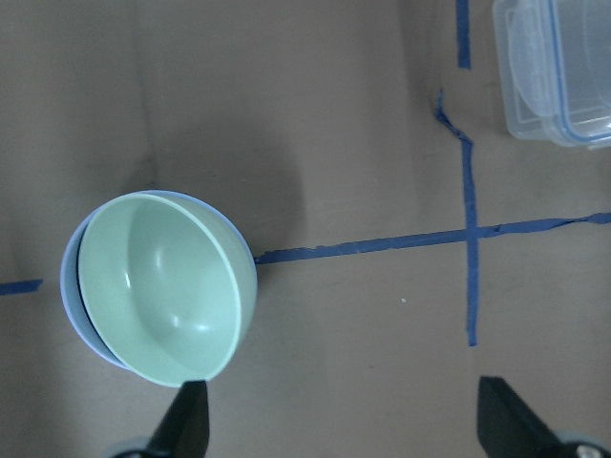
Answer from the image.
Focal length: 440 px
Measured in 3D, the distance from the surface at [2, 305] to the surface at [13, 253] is forty-seven millimetres.
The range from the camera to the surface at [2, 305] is three hundred sixty-four millimetres.
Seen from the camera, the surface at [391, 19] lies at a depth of three hundred forty-one millimetres.
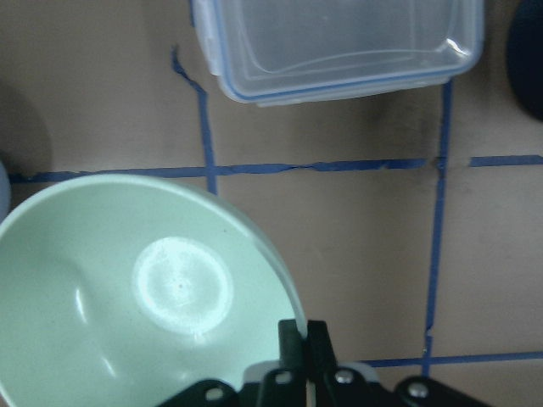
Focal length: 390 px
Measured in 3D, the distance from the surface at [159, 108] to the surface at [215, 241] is two hundred thirty-four millimetres.
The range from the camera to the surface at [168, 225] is one hundred eighty-nine millimetres.
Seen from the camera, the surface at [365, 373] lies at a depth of one hundred eighteen millimetres.
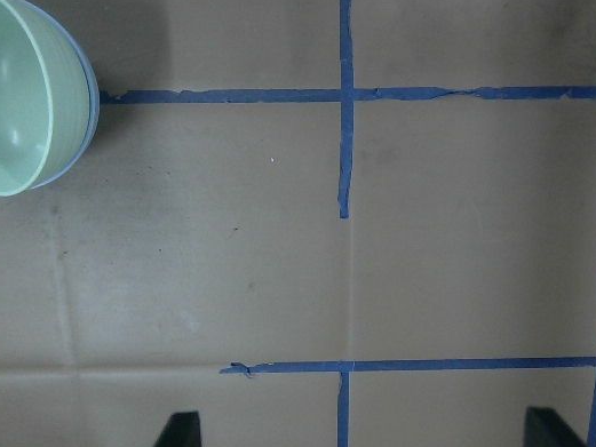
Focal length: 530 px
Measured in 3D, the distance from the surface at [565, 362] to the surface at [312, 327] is two hundred thirty-five millimetres.
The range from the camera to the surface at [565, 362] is four hundred seventy-three millimetres.
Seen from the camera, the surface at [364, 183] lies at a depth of four hundred forty millimetres.
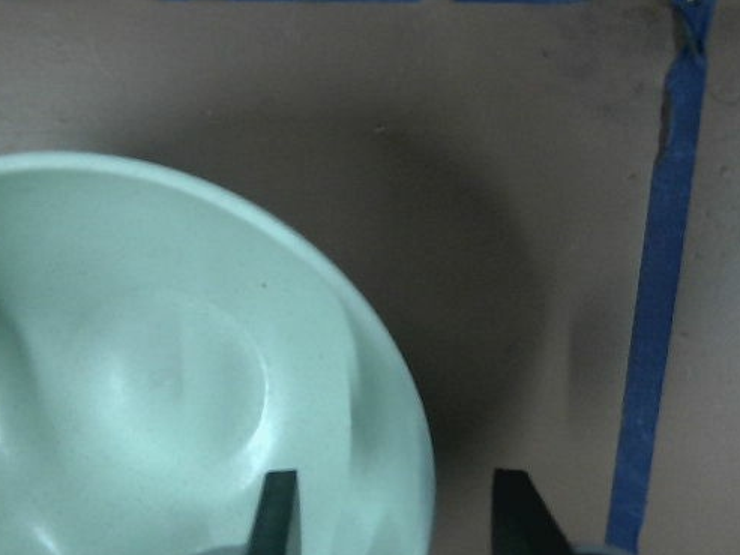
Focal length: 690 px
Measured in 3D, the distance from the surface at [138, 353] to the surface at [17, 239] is forty-five millimetres.
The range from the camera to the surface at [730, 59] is one hundred sixty-six millimetres.
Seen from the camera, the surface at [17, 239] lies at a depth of one hundred fifty-four millimetres.
